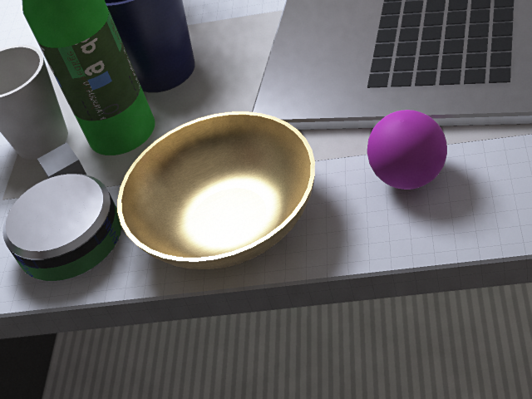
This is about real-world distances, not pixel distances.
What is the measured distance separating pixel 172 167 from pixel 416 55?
0.22 metres

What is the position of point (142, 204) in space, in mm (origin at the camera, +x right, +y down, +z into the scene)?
(-92, 3, 691)

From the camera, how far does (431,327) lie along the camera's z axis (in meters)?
1.32

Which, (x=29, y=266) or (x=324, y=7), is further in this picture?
(x=324, y=7)

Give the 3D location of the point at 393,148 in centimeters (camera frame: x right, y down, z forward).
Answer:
(8.8, -3.5, 63.5)

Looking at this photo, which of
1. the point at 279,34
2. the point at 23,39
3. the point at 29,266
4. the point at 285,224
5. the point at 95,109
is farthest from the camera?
the point at 23,39

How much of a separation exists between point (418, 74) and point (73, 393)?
0.86m

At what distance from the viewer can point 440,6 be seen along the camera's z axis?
78.9cm

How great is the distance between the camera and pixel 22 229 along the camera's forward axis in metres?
0.69

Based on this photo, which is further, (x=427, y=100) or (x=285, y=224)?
(x=427, y=100)

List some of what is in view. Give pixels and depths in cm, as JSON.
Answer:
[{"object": "ball", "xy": [406, 150], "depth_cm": 63.2}, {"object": "bowl", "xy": [217, 189], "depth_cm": 71.1}]

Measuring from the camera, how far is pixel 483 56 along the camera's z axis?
28.81 inches

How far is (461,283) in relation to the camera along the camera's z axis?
0.63 meters

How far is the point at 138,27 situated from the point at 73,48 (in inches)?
3.14

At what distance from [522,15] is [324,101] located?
18.0 centimetres

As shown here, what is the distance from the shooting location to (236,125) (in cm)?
71.2

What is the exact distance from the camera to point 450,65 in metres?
0.73

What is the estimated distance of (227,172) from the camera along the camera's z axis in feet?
2.35
